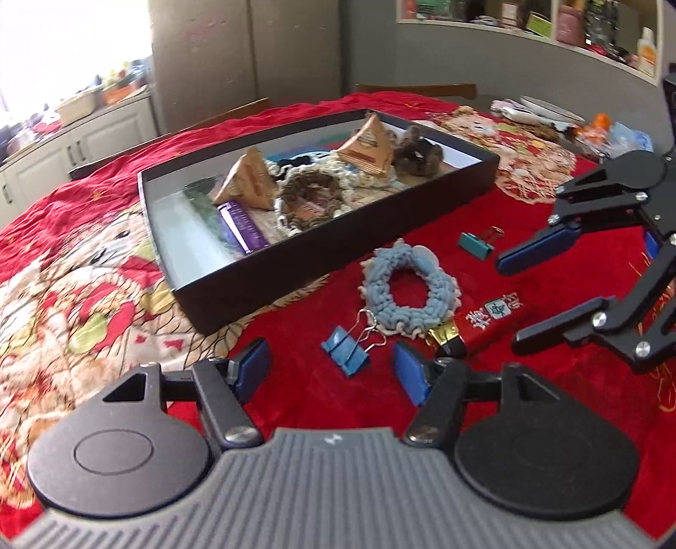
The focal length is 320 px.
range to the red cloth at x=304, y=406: 145 mm
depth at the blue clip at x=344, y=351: 165 mm
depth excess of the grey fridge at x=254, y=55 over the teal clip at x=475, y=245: 881 mm
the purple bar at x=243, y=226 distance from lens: 225 mm
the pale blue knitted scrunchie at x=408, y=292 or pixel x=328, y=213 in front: the pale blue knitted scrunchie at x=408, y=292
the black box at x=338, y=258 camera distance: 211 mm
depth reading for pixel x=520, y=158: 379 mm
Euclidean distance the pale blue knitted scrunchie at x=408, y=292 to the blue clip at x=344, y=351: 61 mm
